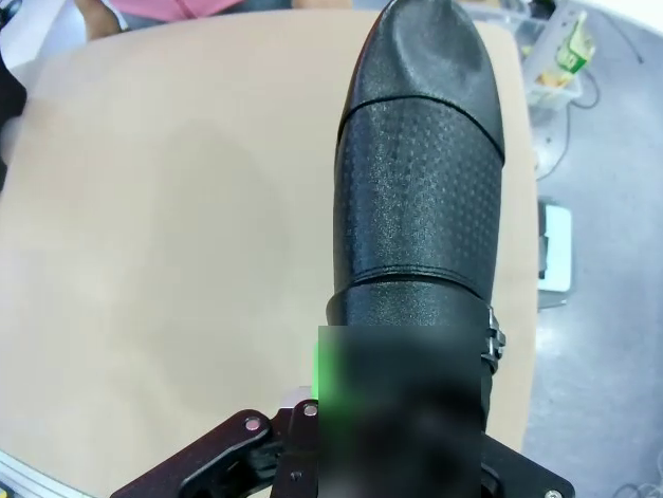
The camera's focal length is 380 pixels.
**Question:** Distance from the shoe located at (418, 207) to point (29, 403) in meters?
**Answer:** Estimated: 0.511 m.

**Question:** Report the depth value at point (172, 407). I need it in meters.
**Answer:** I'd estimate 0.339 m.

**Question:** Compute the norm of the vector from point (324, 135) to point (172, 407). I need it in meters.
**Answer:** My estimate is 0.311 m.

**Question:** What depth would a depth sensor at the camera report for the shoe located at (418, 207) in meters?
**Answer:** 0.126 m, roughly.

**Question:** Which one is deeper in the image, point (29, 403) or point (597, 195)?
**Answer:** Point (597, 195), I'd say.

**Question:** Which lies at the greater depth: point (587, 190) or point (135, 145)?
**Answer:** The farther one is point (587, 190).

**Question:** I'd like to know the distance between point (597, 195) and point (135, 145). I need it in meters.
**Answer:** Around 1.482 m, point to point.

**Question:** what is distance of point (218, 169) to the camera
I need it in meters.
**Answer:** Point (218, 169) sits about 0.372 m away.

